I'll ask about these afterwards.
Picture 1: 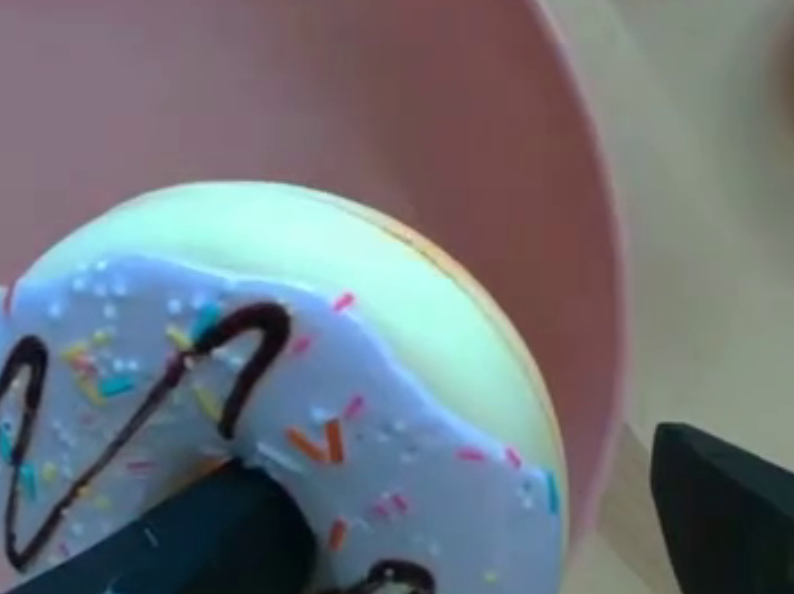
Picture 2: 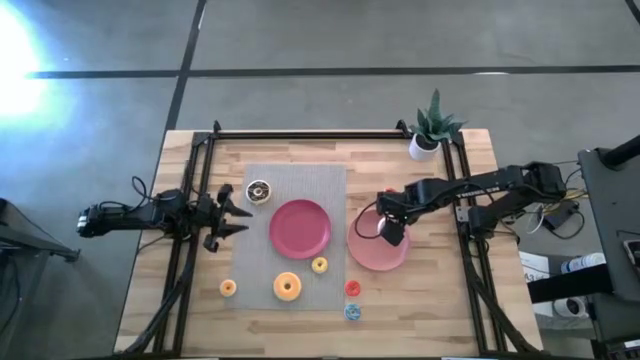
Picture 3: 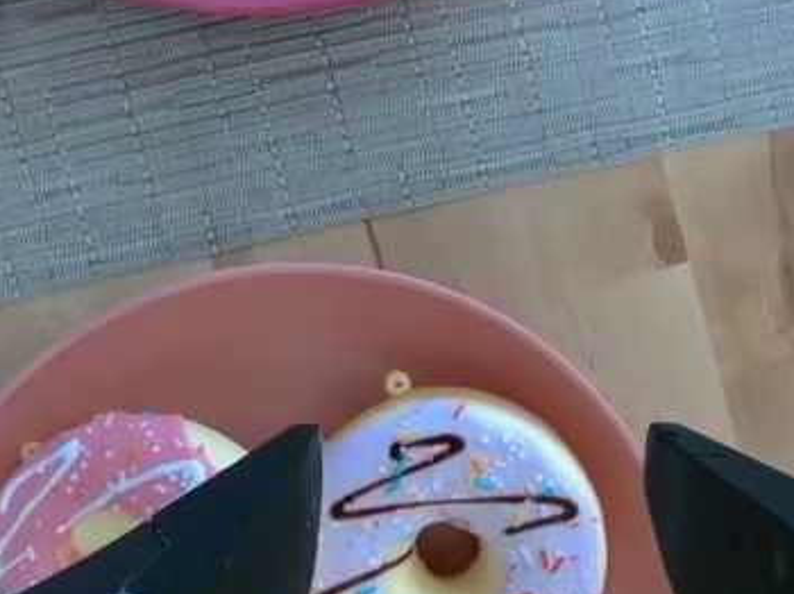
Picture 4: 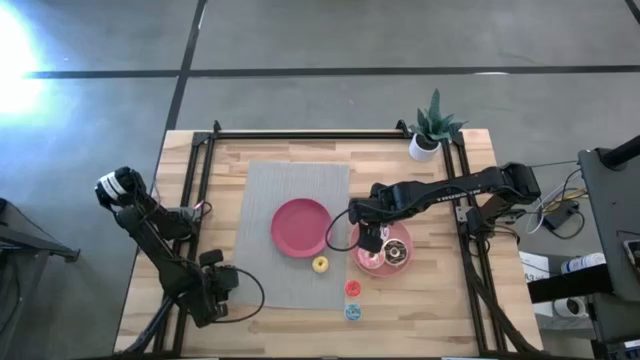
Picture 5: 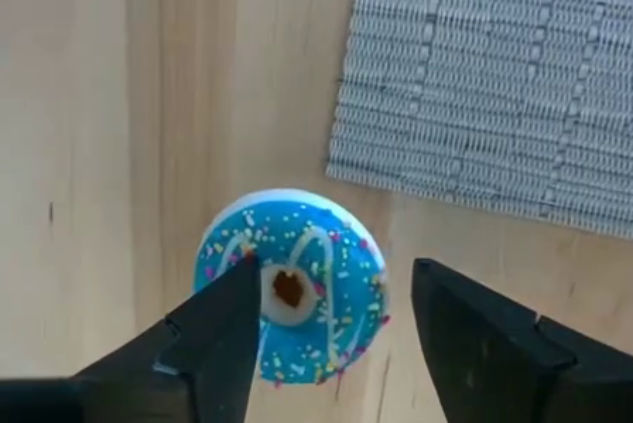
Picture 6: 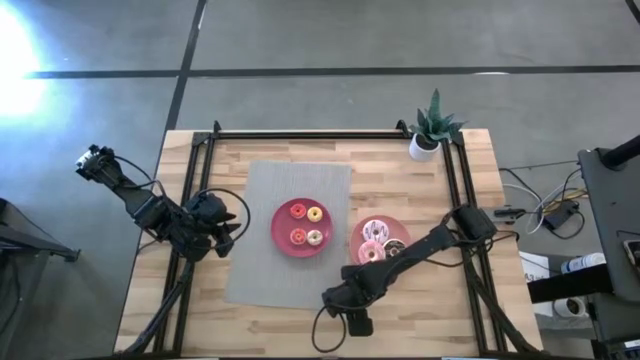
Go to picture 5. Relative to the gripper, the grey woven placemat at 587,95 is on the right.
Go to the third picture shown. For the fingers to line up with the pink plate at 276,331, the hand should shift 50 mm to the left.
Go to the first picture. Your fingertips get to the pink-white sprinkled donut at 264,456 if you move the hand 28 mm to the left, 15 mm up and 24 mm back.
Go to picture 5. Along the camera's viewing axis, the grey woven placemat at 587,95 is 104 mm out.
